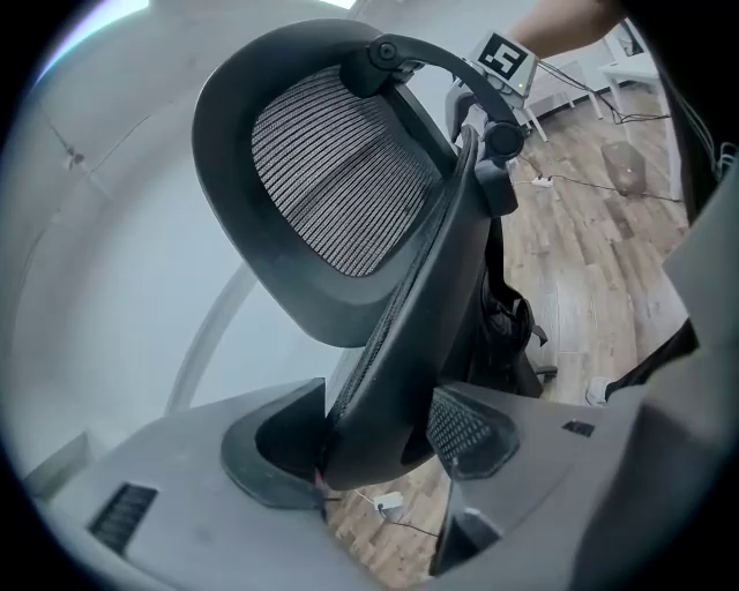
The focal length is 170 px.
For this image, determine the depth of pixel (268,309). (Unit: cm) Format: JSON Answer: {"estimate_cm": 118.9}
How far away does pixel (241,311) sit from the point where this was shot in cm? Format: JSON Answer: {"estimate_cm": 109.0}
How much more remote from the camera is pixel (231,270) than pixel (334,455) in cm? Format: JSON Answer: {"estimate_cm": 97.4}
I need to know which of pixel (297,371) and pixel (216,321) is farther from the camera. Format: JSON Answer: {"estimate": "pixel (297,371)"}
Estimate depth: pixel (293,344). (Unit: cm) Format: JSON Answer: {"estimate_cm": 127.4}
